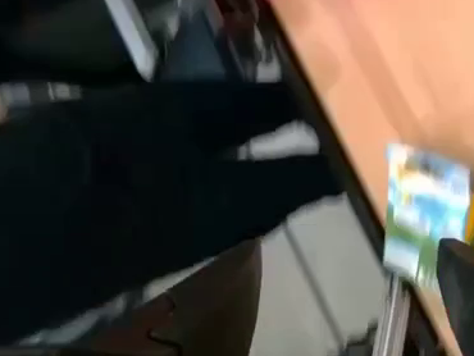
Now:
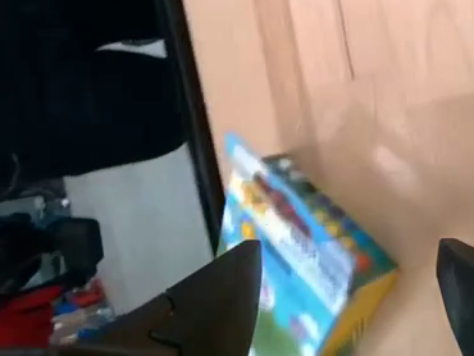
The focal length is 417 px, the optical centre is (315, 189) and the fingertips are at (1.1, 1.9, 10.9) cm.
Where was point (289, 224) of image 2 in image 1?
[429, 175]
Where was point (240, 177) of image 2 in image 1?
[395, 167]
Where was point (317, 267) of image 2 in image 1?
[449, 191]
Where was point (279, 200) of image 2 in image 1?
[422, 165]
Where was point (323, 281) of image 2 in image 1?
[455, 196]
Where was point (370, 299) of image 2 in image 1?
out of view
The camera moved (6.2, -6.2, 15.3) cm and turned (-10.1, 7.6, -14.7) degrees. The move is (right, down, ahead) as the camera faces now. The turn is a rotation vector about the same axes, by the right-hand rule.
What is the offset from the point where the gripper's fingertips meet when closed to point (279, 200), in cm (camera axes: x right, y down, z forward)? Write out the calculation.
In image 1: (422, 165)
Lens distortion: small
Without the rotation = (422, 165) rotated by (10.1, -7.6, 14.7) degrees = (379, 113)
Shift in x = 379 - 279 = 100 px
Pixels from centre = 379 - 315 = 64 px
Depth = (focal length * move right - pixels from centre * move ahead) / shift = (417 * 6.2 - 64 * 15.3) / 100 = (2585.4 - 979.2) / 100 = 1606.2 / 100 = 16.1 cm
Right of the camera = (x - centre x) * depth / focal length = (279 - 315) * 16.1 / 417 = -1.4 cm
Down from the camera = (y - centre y) * depth / focal length = (200 - 189) * 16.1 / 417 = 0.4 cm
Offset = (right, down, depth) - fingertips = (-1.4, 0.4, 16.1) - (1.1, 1.9, 10.9) = (-2.5, -1.5, 5.2) cm
Between the fingers? no
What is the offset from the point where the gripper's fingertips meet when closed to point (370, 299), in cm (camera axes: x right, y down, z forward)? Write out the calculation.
In image 1: out of view, so can't triangulate
Depth by eye ~ 14.4 cm
Right of the camera = (x - centre x) * depth / focal length = (370 - 315) * 14.4 / 417 = 1.9 cm
Down from the camera = (y - centre y) * depth / focal length = (299 - 189) * 14.4 / 417 = 3.8 cm
Offset = (right, down, depth) - fingertips = (1.9, 3.8, 14.4) - (1.1, 1.9, 10.9) = (0.8, 1.9, 3.5) cm
Between the fingers? no
